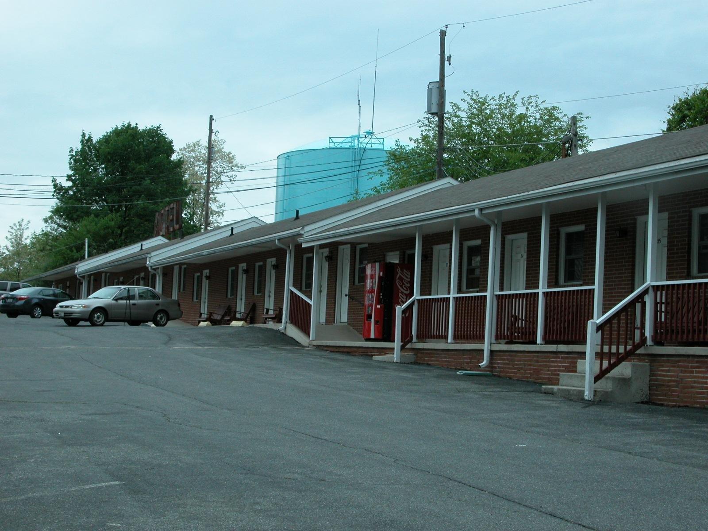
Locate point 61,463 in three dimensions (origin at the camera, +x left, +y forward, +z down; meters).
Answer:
(2.46, 7.21, 1.67)

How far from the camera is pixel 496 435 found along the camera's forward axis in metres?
9.56

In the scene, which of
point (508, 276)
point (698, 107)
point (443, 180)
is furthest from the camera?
point (698, 107)

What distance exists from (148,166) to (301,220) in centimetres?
3894

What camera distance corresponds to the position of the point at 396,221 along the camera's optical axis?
19.3m

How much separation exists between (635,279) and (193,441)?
10.2 m

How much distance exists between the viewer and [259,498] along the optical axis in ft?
20.6

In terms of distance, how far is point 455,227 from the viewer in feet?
59.9

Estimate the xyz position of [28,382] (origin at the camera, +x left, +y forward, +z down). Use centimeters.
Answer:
(499, 1315, 179)

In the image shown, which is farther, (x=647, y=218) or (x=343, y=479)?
(x=647, y=218)

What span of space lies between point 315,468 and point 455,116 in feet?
157

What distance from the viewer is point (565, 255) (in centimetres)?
1795

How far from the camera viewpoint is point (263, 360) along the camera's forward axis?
60.3 feet

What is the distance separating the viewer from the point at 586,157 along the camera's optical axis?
19.4 m

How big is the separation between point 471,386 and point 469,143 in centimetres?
3998

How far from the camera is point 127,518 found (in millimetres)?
5609

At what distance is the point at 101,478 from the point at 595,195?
10699 mm

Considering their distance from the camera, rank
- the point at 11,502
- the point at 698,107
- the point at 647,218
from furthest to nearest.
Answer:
1. the point at 698,107
2. the point at 647,218
3. the point at 11,502

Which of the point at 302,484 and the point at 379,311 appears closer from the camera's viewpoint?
the point at 302,484

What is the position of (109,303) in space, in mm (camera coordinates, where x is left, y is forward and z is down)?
(8721, 30578, 1347)

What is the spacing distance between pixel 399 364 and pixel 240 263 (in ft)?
50.8

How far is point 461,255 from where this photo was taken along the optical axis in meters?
20.9

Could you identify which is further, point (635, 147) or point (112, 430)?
point (635, 147)
